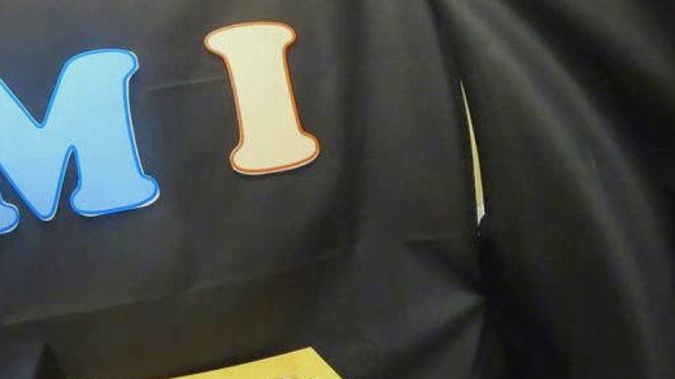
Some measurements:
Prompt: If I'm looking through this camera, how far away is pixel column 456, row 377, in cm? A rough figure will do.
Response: 85 centimeters

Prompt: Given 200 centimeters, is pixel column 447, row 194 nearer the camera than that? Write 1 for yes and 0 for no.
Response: 1

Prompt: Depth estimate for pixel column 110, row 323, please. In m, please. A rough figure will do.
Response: 0.59 meters

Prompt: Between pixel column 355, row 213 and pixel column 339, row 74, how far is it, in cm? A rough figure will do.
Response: 30 centimeters

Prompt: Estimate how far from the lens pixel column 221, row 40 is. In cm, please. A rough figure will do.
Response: 67 centimeters

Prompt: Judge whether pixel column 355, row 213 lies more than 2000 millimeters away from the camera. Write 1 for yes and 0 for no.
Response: 0

